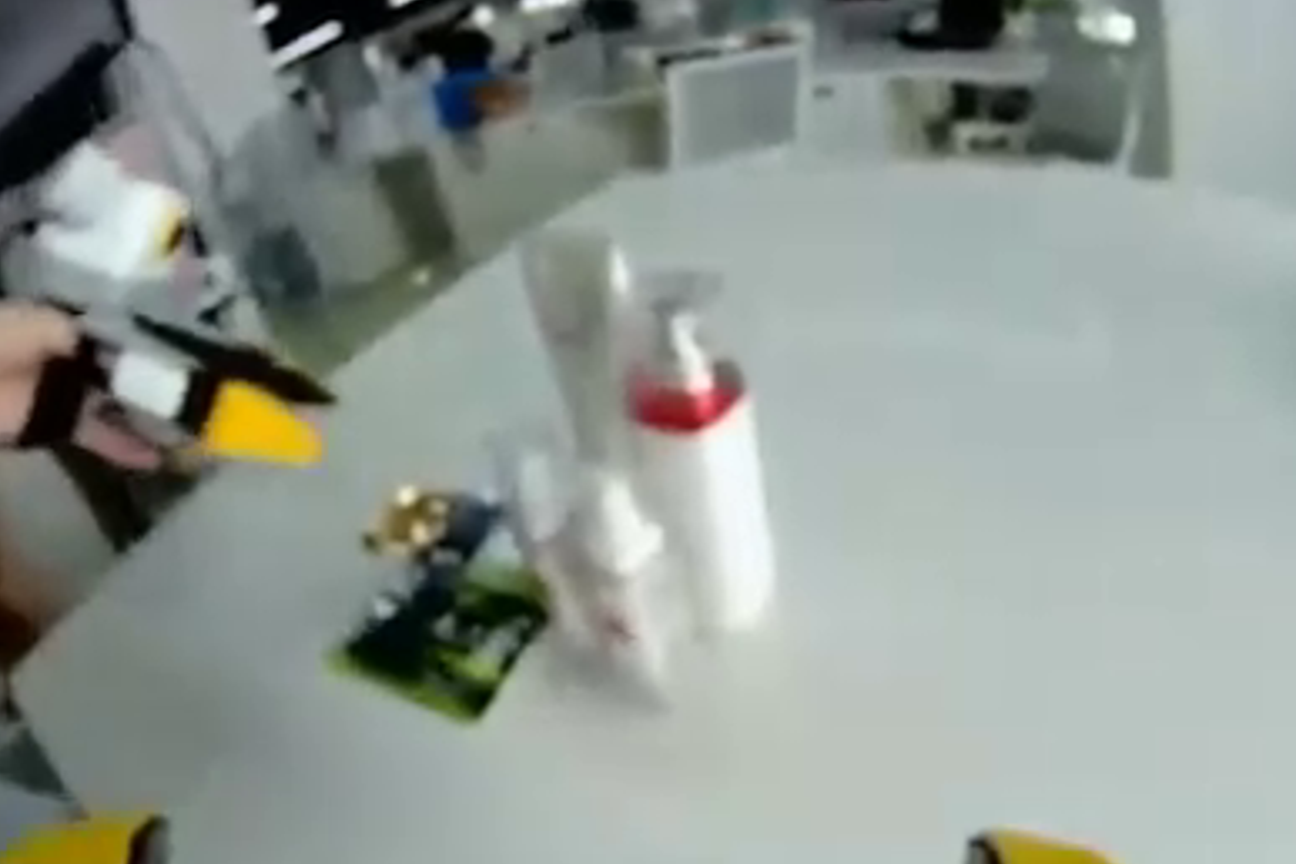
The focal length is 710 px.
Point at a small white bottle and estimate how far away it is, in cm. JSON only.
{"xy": [624, 577], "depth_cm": 25.8}
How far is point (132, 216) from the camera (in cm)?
27.0
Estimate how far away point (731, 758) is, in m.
0.272
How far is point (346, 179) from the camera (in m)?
3.283
